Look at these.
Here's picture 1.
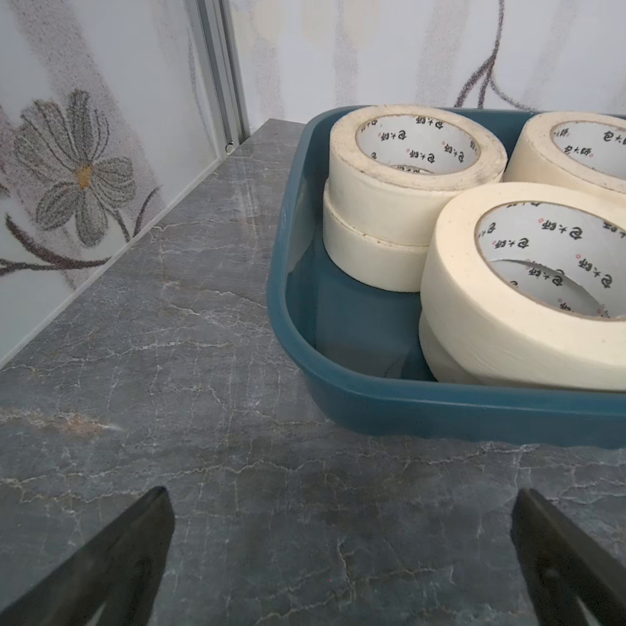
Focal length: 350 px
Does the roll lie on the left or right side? right
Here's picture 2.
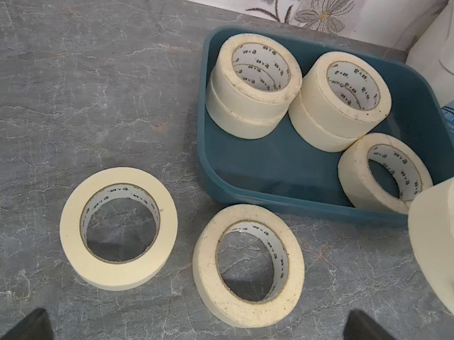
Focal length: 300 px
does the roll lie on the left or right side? left
